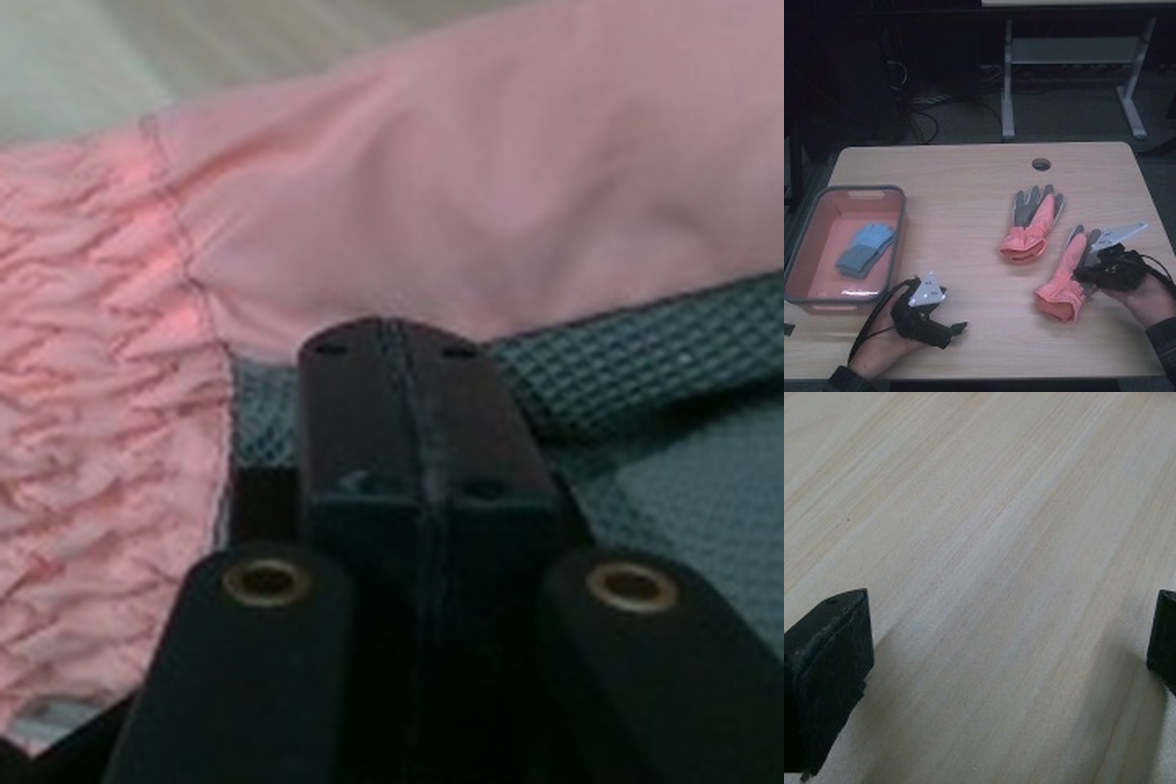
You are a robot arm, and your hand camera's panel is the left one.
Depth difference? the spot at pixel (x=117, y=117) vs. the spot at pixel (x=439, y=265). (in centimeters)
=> 3.1 cm.
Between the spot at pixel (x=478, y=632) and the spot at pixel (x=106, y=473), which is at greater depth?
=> The spot at pixel (x=106, y=473).
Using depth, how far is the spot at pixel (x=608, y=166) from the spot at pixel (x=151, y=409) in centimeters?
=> 6.6 cm.
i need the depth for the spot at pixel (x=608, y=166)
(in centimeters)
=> 14.1 cm.
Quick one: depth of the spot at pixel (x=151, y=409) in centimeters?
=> 12.8 cm.
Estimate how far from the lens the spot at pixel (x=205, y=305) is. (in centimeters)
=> 13.3 cm.
